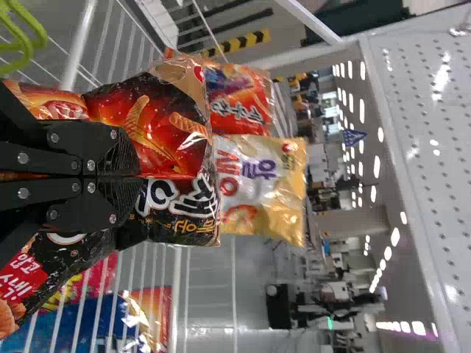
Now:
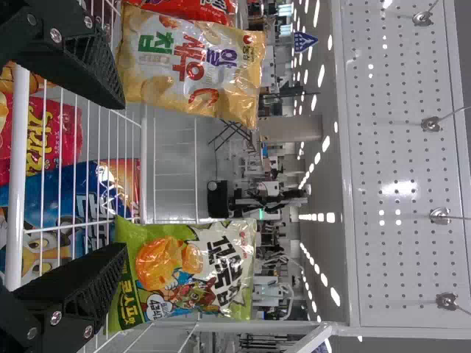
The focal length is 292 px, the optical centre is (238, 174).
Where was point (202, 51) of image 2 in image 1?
[236, 164]
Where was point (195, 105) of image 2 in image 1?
[230, 224]
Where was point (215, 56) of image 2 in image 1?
[251, 168]
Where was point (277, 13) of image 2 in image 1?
[324, 115]
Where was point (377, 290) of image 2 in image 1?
out of view
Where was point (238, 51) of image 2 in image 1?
[277, 161]
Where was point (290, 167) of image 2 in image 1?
[357, 264]
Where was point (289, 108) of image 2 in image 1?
[347, 201]
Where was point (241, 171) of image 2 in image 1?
[302, 271]
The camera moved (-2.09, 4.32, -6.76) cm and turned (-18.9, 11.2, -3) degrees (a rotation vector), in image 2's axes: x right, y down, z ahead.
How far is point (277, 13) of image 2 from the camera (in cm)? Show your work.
In image 1: (324, 115)
Lens distortion: small
Without the rotation = (324, 115) rotated by (18.9, -11.2, 3) degrees = (277, 12)
Parallax in y = 12 − 13 = -1 px, too small to triangulate
Depth by eye ≈ 693.0 cm
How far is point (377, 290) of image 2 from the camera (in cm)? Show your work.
In image 1: out of view, so can't triangulate
Depth by eye ≈ 44.7 cm
